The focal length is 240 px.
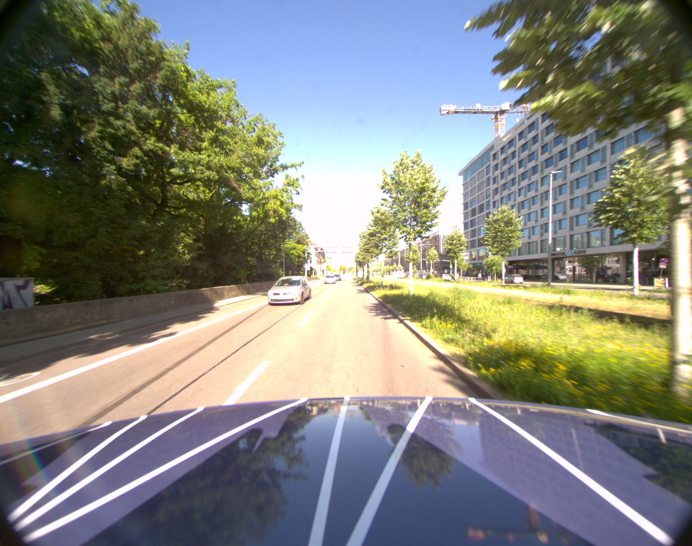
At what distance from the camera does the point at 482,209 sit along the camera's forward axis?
6701 centimetres

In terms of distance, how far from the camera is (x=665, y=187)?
85.0 inches

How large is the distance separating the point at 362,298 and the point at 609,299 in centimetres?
1208

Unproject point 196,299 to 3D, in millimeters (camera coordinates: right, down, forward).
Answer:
(-7395, 1161, 11896)

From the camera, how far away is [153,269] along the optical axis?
991 centimetres

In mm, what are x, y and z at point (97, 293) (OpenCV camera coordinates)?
(-8387, 592, 8144)

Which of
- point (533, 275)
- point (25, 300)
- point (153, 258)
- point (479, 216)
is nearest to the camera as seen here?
point (25, 300)

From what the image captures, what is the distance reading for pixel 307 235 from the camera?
45.7 metres

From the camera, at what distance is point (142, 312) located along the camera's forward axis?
8809mm

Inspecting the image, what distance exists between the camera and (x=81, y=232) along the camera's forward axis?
7.28m

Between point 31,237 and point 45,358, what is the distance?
3665 mm

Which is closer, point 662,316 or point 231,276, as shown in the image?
point 662,316

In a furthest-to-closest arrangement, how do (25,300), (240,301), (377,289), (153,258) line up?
(377,289)
(240,301)
(153,258)
(25,300)

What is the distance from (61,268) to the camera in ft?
24.1

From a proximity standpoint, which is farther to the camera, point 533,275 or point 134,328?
point 533,275

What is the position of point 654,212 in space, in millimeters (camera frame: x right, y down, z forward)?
(2854, -586, 2258)

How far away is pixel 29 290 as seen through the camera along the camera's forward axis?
21.2ft

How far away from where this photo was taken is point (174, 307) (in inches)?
411

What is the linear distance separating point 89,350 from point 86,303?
3042 millimetres

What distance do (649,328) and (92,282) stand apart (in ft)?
52.7

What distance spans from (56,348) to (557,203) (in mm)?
56437

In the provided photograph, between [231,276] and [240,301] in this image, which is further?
[231,276]

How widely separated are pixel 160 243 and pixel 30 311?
508cm
